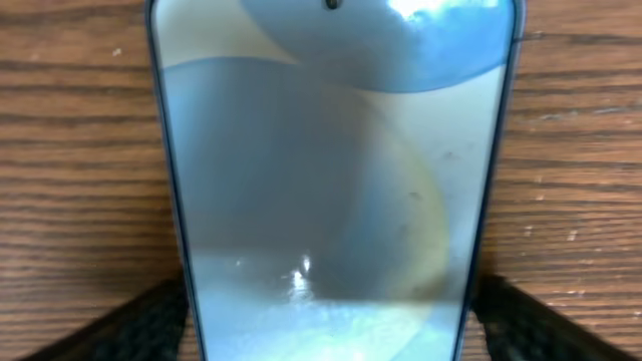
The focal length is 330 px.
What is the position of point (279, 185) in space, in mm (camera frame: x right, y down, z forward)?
(-10, 1, 77)

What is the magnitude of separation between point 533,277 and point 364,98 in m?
0.07

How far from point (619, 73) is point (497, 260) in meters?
0.06

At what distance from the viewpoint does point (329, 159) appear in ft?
0.25

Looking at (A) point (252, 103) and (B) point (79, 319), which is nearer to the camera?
(A) point (252, 103)

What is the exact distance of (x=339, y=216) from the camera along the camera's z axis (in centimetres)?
8.0

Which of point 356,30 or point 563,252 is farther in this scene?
point 563,252

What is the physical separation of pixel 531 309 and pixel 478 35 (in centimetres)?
6.1

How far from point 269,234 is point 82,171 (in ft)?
0.17

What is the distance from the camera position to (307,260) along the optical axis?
8.3 centimetres

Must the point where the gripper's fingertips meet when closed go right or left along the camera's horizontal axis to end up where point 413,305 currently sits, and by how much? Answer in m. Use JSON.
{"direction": "right", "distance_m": 0.026}

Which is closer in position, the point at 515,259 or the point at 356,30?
the point at 356,30

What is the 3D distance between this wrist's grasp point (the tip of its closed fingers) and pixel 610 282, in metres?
0.09

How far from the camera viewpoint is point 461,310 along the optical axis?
89mm

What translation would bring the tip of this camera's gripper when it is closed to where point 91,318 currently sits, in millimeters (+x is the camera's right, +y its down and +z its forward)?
(-70, 9, 5)

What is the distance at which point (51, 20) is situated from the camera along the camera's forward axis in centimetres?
7.2

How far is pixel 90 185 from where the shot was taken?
8.5cm

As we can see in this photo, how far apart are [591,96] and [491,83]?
0.095 feet

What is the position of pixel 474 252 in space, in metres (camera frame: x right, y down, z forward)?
(0.040, 0.019, 0.086)

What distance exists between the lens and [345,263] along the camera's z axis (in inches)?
3.28

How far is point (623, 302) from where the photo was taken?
0.323 ft

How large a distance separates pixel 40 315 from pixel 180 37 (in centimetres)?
9.7

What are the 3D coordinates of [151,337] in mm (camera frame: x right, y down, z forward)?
(-42, 38, 79)

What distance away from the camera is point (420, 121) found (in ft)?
0.24
